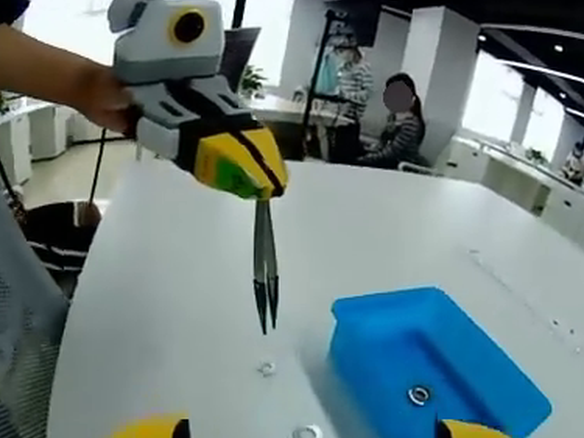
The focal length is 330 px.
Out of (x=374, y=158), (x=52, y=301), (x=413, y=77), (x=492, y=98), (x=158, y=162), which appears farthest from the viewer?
(x=492, y=98)

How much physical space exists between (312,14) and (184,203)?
4627 mm

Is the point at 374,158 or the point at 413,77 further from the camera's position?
the point at 413,77

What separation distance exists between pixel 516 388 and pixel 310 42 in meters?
4.853

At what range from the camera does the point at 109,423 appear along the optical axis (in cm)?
16.9

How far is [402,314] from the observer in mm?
287

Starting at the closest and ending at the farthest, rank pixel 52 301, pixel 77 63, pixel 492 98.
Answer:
pixel 77 63
pixel 52 301
pixel 492 98

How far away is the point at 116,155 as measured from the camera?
349.4 cm

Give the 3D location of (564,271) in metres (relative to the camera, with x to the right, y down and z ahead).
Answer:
(0.583, 0.086, 0.523)

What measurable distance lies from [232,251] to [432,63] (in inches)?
172.58

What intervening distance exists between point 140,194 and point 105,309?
0.313 meters

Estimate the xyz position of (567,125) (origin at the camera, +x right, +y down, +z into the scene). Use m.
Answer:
(5.359, -2.197, 4.690)

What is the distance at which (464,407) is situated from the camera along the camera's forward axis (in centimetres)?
21.4

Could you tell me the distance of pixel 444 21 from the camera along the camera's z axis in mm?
3472

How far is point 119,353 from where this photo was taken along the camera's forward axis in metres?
0.230

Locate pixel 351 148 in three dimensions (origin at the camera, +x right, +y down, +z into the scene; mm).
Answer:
(468, -578, 2609)

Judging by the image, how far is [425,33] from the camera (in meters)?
3.775

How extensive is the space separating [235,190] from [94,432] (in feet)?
0.617

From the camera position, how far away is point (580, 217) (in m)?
1.803

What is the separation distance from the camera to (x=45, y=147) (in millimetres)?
3201

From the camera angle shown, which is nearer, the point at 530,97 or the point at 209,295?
the point at 209,295

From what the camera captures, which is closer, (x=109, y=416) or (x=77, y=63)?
(x=109, y=416)

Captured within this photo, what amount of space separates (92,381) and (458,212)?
2.536ft
